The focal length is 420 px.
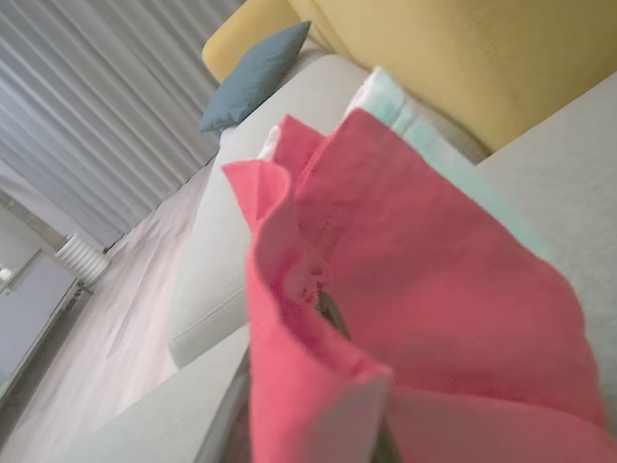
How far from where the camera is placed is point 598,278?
8.09 inches

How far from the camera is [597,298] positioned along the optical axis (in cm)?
19.7

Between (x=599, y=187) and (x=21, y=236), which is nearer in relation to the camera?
(x=599, y=187)

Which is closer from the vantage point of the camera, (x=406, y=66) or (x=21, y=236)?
(x=406, y=66)

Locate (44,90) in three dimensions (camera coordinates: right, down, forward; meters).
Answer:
(-2.165, -1.153, 3.425)

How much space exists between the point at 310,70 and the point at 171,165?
269.3 centimetres

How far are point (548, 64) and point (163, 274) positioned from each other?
2.051m

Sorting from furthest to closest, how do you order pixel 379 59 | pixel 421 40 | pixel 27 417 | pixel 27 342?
pixel 27 342
pixel 27 417
pixel 379 59
pixel 421 40

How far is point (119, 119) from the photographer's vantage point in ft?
11.736

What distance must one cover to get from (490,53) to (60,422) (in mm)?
1985

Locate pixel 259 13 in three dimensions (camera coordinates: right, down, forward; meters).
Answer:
(-0.287, -1.268, 2.537)

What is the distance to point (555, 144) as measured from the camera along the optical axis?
12.62 inches

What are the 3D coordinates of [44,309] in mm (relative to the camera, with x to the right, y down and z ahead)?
(-1703, 499, 2571)

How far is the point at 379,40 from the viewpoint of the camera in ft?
2.587

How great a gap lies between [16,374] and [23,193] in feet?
6.658

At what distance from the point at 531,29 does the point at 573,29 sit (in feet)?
0.132

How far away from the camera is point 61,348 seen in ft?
8.246

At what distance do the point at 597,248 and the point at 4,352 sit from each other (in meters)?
2.773

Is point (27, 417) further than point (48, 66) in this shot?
No

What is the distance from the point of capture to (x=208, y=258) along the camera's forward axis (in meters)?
0.693

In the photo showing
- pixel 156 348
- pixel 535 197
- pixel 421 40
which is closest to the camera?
pixel 535 197

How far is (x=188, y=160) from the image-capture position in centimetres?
377.4

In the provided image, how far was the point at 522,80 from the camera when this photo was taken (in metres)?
0.446
